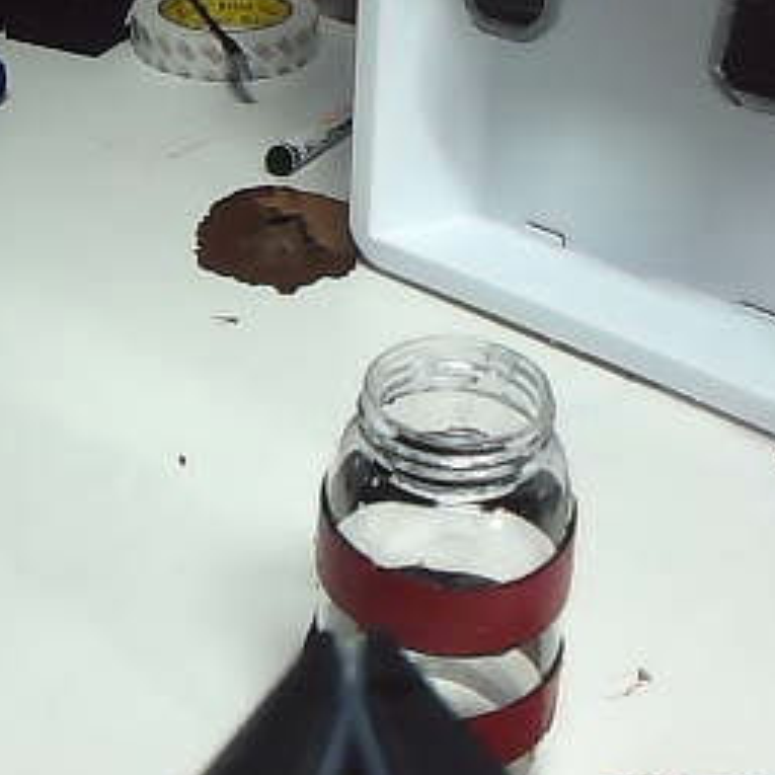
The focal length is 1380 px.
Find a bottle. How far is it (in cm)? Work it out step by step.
Pixel: (445, 542)
Endpoints: (317, 537), (570, 566)
Size in pixels = √((570 − 317)² + (566 − 537)²) = 255 px
Actual size ≈ 6.1 cm
Depth = focal length × actual size ÷ size in pixels = 1380 × 6.1 ÷ 255 = 33.0 cm
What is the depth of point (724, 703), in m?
0.415
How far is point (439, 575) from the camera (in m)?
0.318
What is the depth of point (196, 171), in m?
0.723
